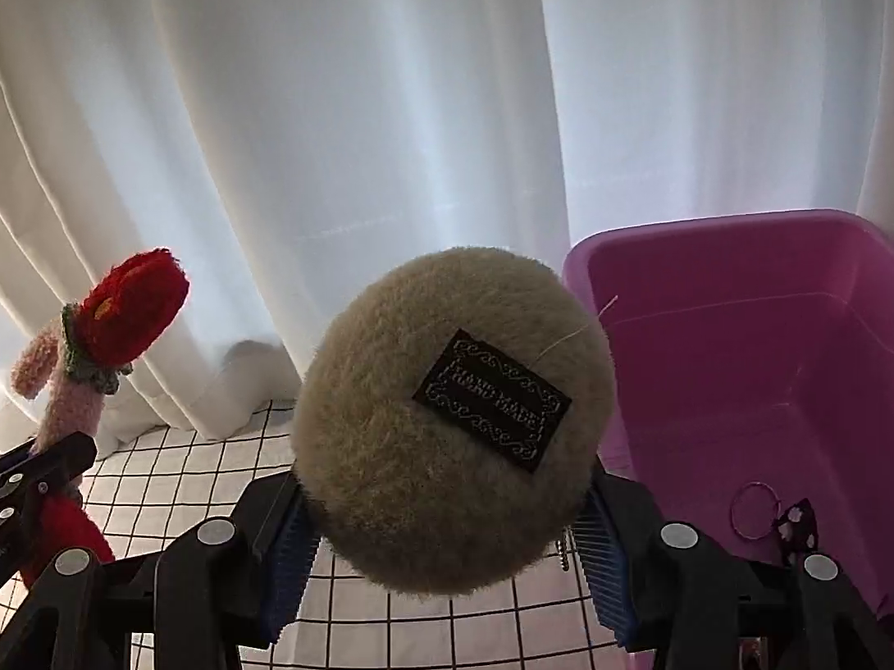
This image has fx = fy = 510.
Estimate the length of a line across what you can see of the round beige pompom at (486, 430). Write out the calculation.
True size ~ 5.7 cm
Endpoints: (306, 376), (593, 462)
Apparent size = sqrt((593 - 306)**2 + (462 - 376)**2) = 300 px
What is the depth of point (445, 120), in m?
0.33
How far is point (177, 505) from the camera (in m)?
0.44
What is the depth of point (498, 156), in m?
0.34
